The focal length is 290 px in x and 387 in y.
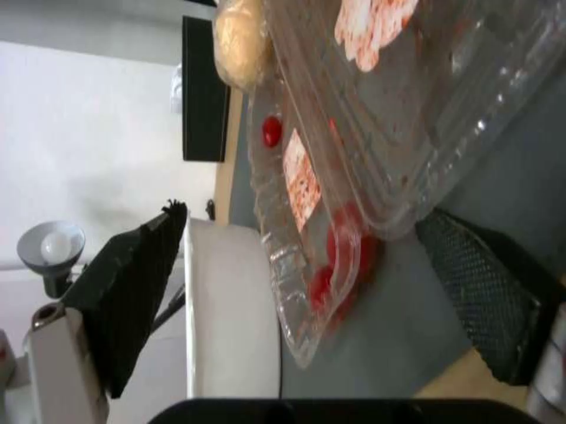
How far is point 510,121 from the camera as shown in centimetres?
9.8

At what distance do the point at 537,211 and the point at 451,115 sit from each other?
0.04m

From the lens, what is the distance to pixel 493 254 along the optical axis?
8.3cm

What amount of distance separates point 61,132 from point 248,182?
550mm

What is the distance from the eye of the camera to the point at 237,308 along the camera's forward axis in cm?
27.9

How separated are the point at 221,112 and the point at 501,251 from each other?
0.60 metres

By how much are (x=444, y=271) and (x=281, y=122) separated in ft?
0.68

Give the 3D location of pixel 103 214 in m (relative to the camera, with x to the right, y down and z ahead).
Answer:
(-0.528, 0.013, 0.831)

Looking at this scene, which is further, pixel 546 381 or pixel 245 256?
pixel 245 256

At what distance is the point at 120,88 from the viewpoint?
667 mm

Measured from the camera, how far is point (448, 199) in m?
0.12

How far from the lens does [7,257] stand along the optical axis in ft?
2.68

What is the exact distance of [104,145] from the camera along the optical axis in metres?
0.73

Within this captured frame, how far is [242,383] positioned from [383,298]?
0.18 m

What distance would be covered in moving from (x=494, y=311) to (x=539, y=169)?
39mm

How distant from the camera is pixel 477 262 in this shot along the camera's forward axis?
0.09 metres

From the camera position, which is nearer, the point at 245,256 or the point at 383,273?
the point at 383,273

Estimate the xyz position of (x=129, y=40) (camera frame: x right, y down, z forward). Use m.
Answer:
(-0.380, -0.308, 0.699)

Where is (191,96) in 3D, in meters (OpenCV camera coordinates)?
(-0.191, -0.172, 0.587)

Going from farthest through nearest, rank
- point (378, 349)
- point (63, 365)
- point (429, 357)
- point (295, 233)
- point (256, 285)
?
1. point (256, 285)
2. point (295, 233)
3. point (378, 349)
4. point (429, 357)
5. point (63, 365)

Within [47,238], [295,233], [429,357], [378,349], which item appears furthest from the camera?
[47,238]

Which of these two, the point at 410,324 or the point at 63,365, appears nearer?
the point at 63,365

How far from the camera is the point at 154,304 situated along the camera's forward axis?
0.320 ft
